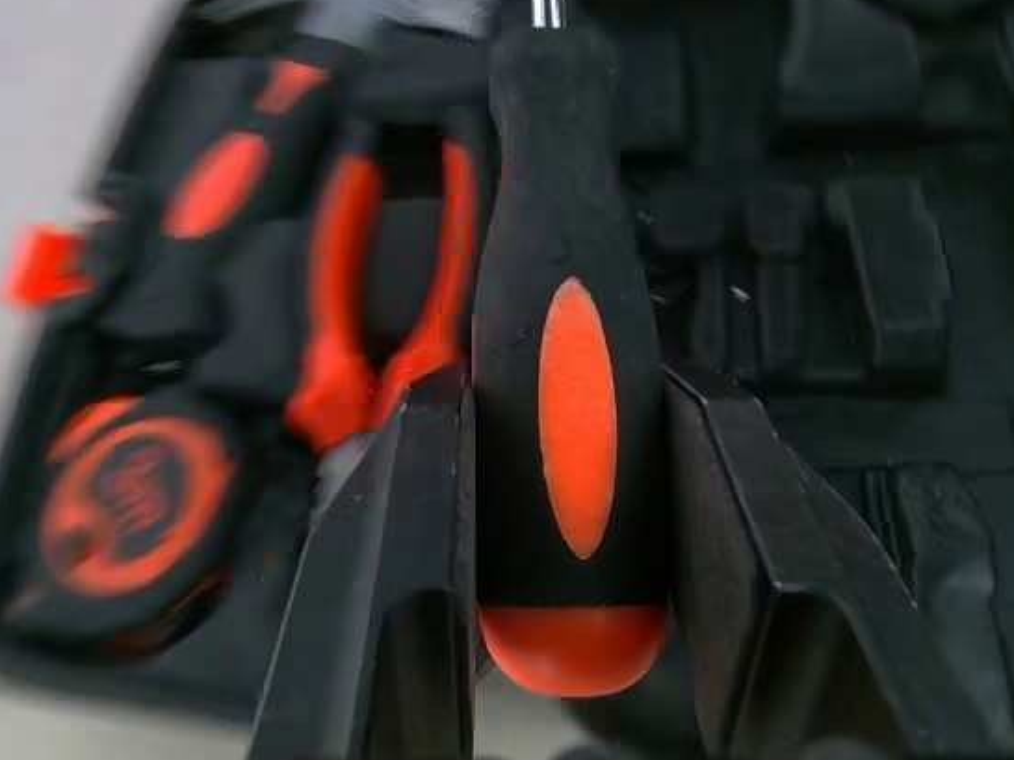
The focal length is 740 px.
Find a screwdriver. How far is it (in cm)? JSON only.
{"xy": [565, 339], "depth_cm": 8.3}
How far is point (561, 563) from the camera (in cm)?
7.7
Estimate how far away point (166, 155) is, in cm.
22.4
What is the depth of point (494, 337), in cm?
8.6
